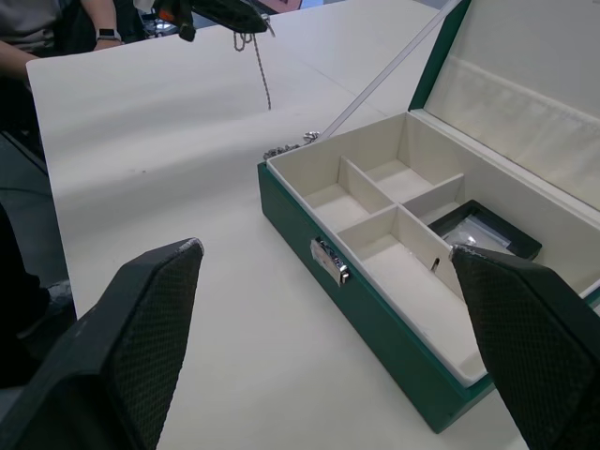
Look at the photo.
> Which of these two is further from the camera: the point at column 47, row 22, the surface at column 401, row 427? Answer in JSON.
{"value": "point at column 47, row 22"}
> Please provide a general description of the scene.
An open green case with a pale, compartmented interior rests on a white table, with the dark fingers of a gripper visible in the foreground. Another dark device with a chain hanging from it is held above the far part of the table. Parts of at least one person are visible at the left edge.
> Give me the depth of the surface at column 163, row 352. In cm, please. Answer in JSON.
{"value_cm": 7}
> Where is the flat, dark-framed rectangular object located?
It is inside one of the compartments of the open case.
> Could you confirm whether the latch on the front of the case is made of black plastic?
No, the latch has a shiny, silver metallic appearance.
